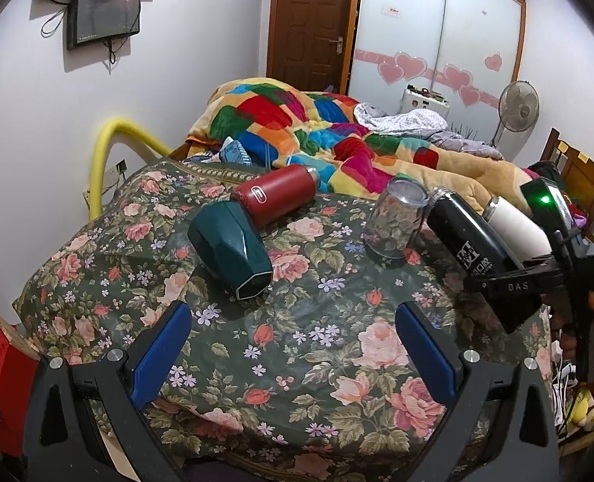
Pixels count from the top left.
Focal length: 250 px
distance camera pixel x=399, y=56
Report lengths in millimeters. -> 1452
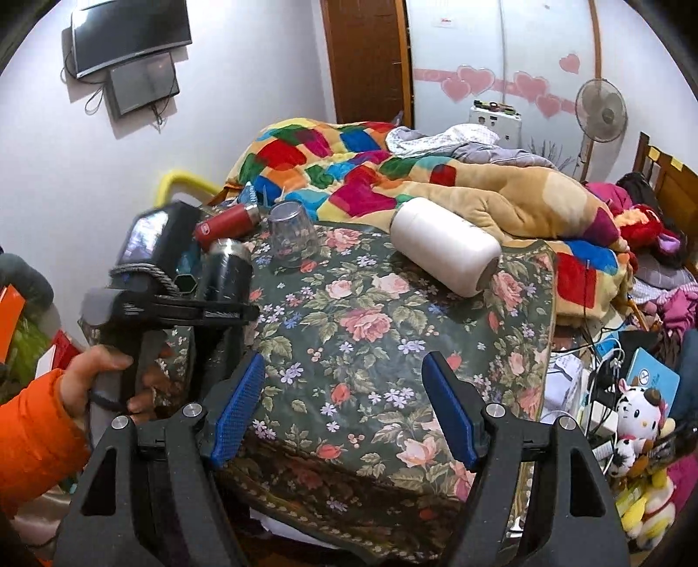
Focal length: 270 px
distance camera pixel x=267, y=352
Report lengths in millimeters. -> 308
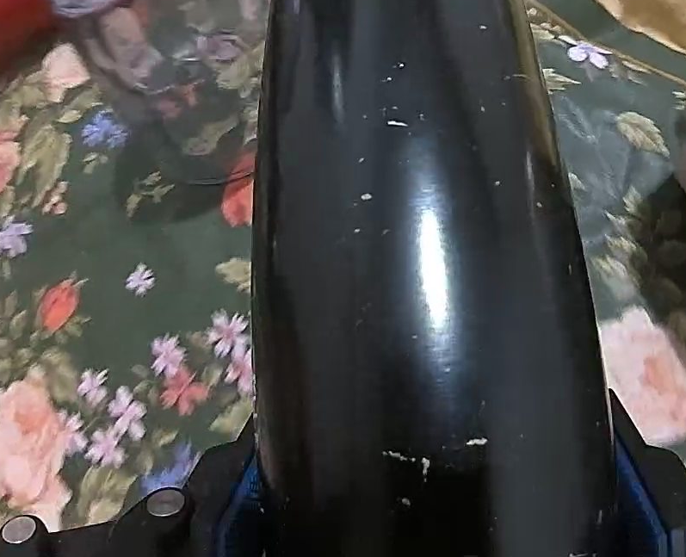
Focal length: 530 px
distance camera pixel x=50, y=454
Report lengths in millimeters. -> 165
